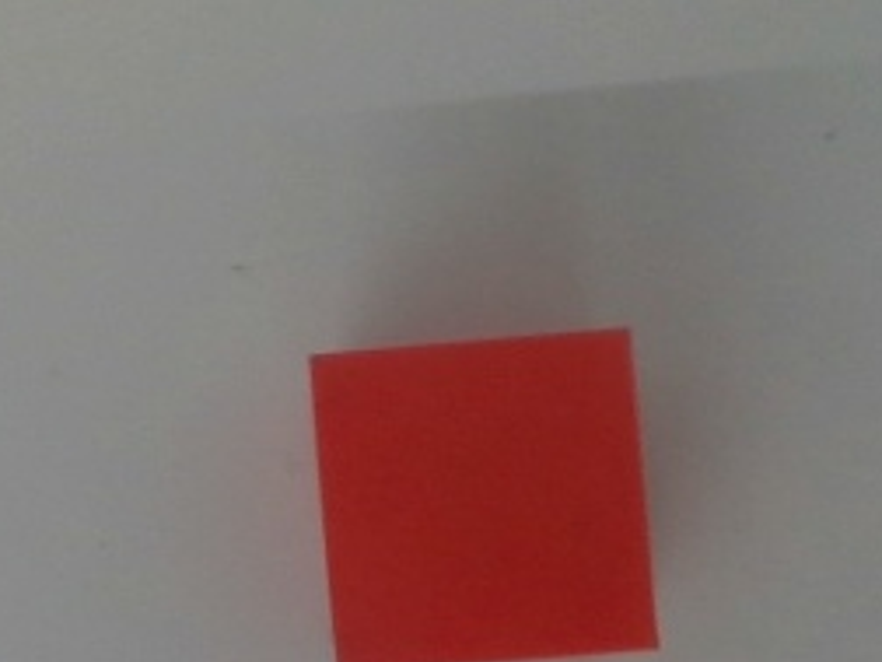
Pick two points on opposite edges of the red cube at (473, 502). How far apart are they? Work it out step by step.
Real size ≈ 4.9 cm
Edges: (324, 516), (644, 488)
Size in pixels = sqrt((644 - 324)^2 + (516 - 488)^2) = 321 px
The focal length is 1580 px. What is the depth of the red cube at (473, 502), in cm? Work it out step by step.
Depth = focal length * real size / size in pixels = 1580 * 4.9 / 321 = 24.1 cm
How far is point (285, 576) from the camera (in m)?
0.29
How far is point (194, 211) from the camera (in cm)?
29.3
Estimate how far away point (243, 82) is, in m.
0.29
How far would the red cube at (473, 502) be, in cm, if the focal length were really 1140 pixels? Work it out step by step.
Depth = focal length * real size / size in pixels = 1140 * 4.9 / 321 = 17.4 cm
